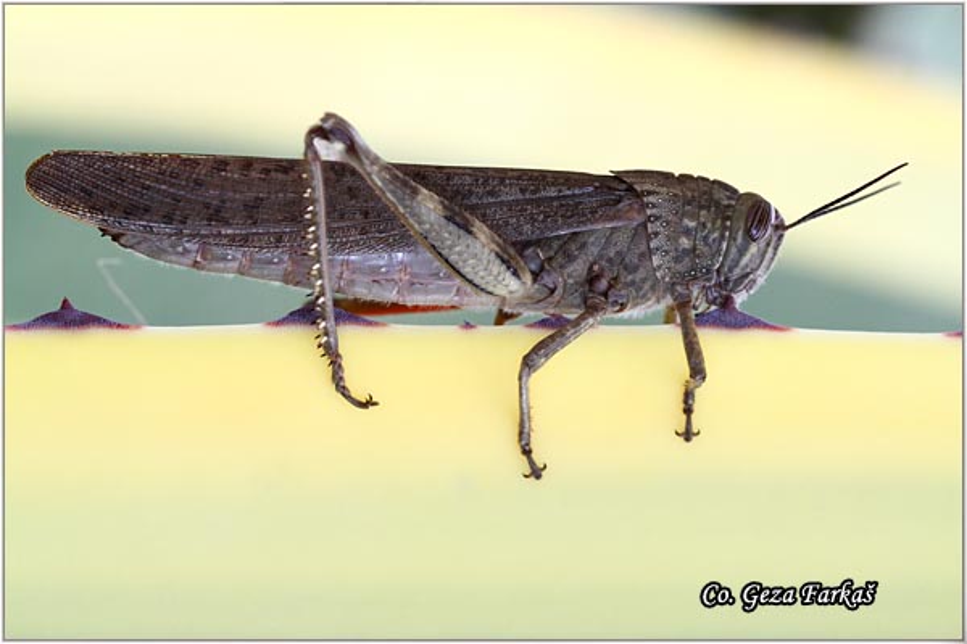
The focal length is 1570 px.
Estimate how far from the lens the grasshopper at (x=439, y=237) is.
[A] 21.3 cm [B] 35.8 cm [C] 12.7 cm [D] 60.1 cm

[C] 12.7 cm

How much length does the grasshopper at (x=439, y=237) have?
[A] 66.7 cm [B] 7.2 cm [C] 31.7 cm [D] 15.1 cm

[B] 7.2 cm

